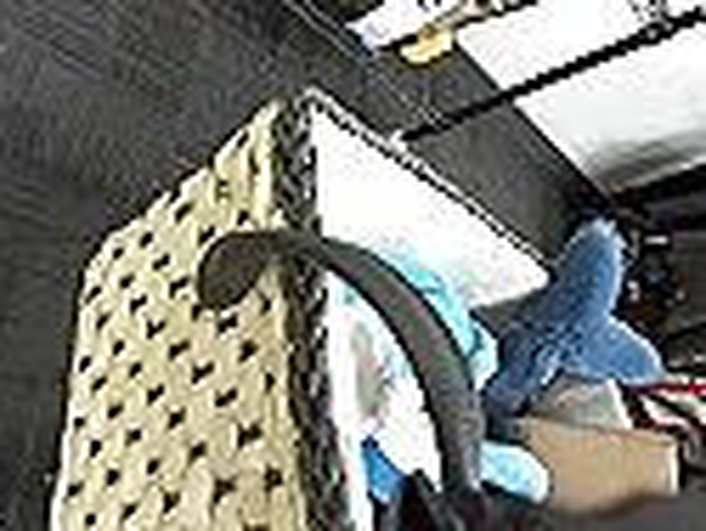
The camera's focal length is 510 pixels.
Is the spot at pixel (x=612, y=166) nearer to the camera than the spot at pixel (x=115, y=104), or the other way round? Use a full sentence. Out of the spot at pixel (x=115, y=104) and the spot at pixel (x=612, y=166), closest to the camera is the spot at pixel (x=115, y=104).
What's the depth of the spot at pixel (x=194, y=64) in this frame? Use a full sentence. Along the camera's viewing axis, the spot at pixel (x=194, y=64) is 87 cm out.
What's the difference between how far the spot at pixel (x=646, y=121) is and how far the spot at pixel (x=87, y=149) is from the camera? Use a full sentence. The extra depth of the spot at pixel (x=646, y=121) over the spot at pixel (x=87, y=149) is 91 cm.
